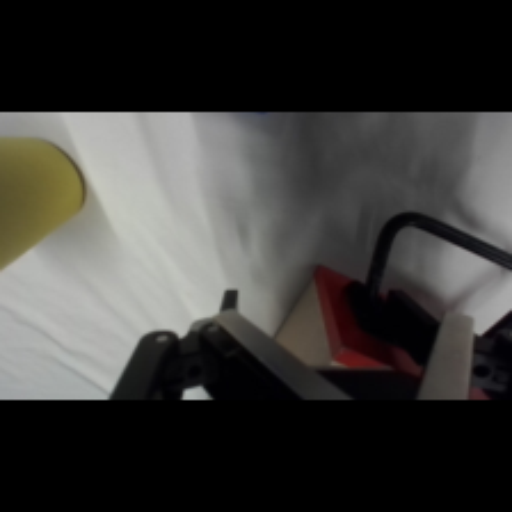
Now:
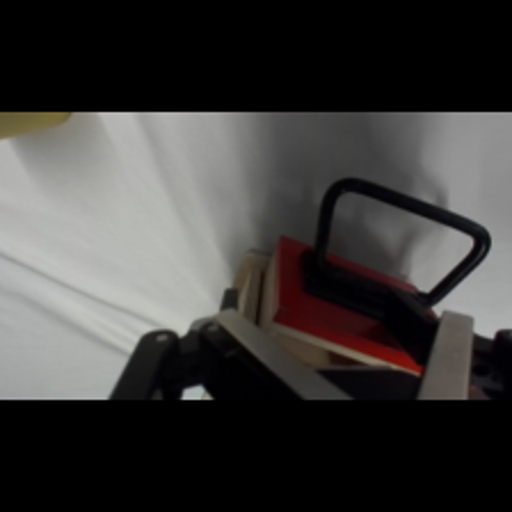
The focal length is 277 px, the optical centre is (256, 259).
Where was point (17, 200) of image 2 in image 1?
[28, 281]
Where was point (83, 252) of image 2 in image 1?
[88, 328]
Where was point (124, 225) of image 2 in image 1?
[128, 312]
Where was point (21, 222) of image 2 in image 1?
[31, 299]
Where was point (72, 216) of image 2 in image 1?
[79, 299]
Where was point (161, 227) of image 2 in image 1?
[162, 319]
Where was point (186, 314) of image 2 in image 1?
hidden
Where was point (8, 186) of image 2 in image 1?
[20, 270]
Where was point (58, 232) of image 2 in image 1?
[65, 310]
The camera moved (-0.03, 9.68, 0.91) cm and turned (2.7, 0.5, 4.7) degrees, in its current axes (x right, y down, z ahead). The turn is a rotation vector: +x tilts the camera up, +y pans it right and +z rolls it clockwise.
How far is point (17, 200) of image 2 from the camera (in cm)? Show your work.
In image 1: (28, 281)
Lens distortion: small
Corrected for the turn = (28, 281) rotated by (-2.7, -0.5, -4.7) degrees = (26, 313)
Disparity in y = 313 - 200 = 113 px
Pixels from centre = 313 - 259 = 54 px
Depth = (focal length × move down - pixels from centre × move ahead) / disparity = (277 × 9.68 - 54 × 0.91) / 113 = (2681.36 - 49.14) / 113 = 2632.22 / 113 = 23.3 cm
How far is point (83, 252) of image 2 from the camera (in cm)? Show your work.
In image 1: (88, 328)
Lens distortion: small
Corrected for the turn = (88, 328) rotated by (-2.7, -0.5, -4.7) degrees = (89, 356)
Disparity in y = 356 - 252 = 104 px
Pixels from centre = 356 - 259 = 97 px
Depth = (focal length × move down - pixels from centre × move ahead) / disparity = (277 × 9.68 - 97 × 0.91) / 104 = (2681.36 - 88.27) / 104 = 2593.09 / 104 = 24.9 cm
